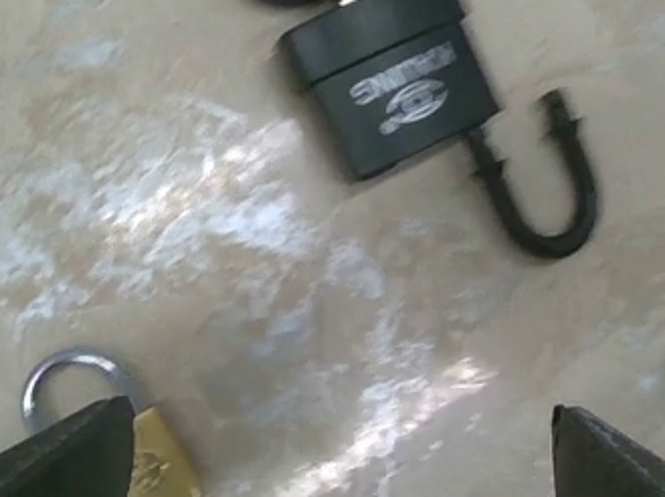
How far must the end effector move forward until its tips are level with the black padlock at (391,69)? 119 millimetres
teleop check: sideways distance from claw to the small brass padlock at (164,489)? 55 millimetres left
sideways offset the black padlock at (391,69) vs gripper 11 millimetres right
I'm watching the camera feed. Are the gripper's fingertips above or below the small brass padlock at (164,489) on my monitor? above
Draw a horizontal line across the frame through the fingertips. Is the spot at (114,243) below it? no
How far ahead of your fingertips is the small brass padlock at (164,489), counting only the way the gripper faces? 28 millimetres
